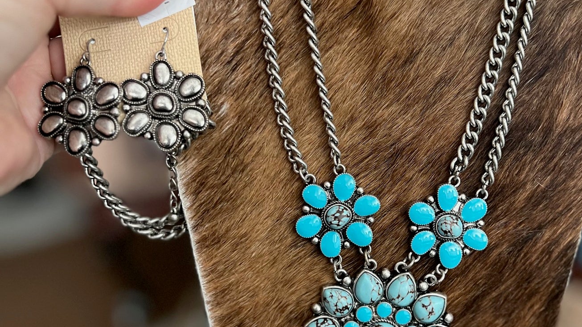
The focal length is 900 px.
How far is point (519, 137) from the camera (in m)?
0.426
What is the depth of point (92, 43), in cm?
41.7
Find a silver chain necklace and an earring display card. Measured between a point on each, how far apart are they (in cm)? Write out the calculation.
Silver chain necklace: pixel (393, 311), depth ≈ 43.1 cm
Earring display card: pixel (136, 39), depth ≈ 41.7 cm
Difference across the image ≈ 17.5 cm
Depth difference = 43.1 - 41.7 = 1.4 cm
Straight-line distance = √(difference across the image² + depth difference²) = √(17.5² + 1.4²) = 17.6 cm
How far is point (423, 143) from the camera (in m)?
0.425
